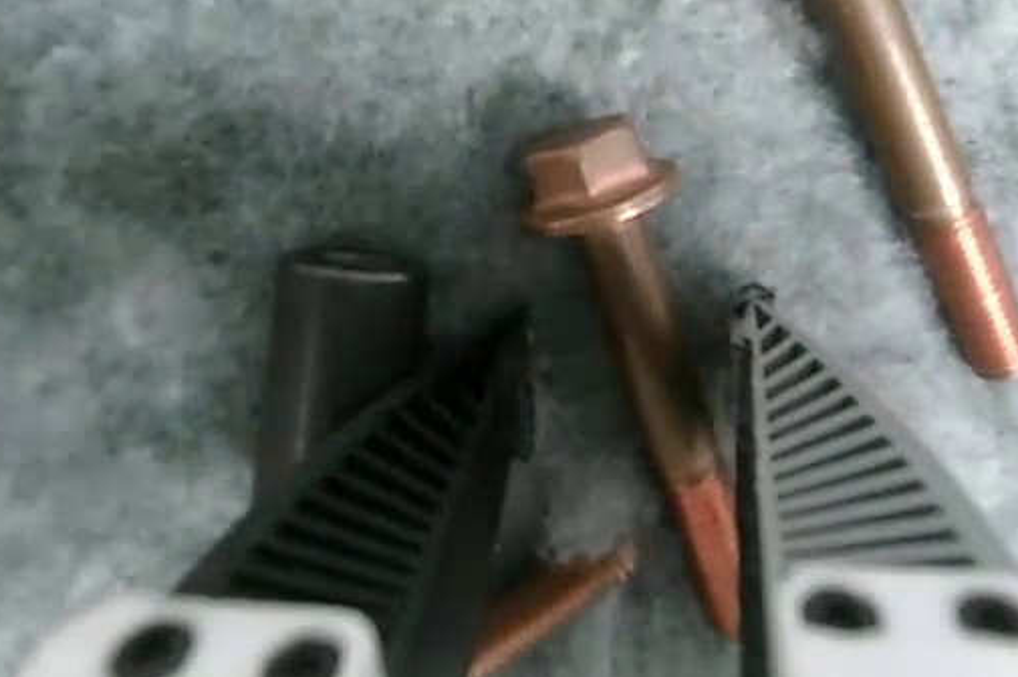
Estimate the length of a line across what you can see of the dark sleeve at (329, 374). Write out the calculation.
Real size ≈ 1.5 cm
Edges: (265, 367), (395, 382)
Size in the image = sqrt((395 - 265)^2 + (382 - 367)^2) = 131 px
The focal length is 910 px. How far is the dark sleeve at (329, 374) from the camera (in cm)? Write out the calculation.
Depth = focal length * real size / size in the image = 910 * 1.5 / 131 = 10.4 cm
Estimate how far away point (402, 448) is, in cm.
10.1
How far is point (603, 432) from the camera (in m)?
0.12
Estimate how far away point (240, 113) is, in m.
0.11
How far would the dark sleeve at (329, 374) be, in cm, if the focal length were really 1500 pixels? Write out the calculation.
Depth = focal length * real size / size in the image = 1500 * 1.5 / 131 = 17.2 cm
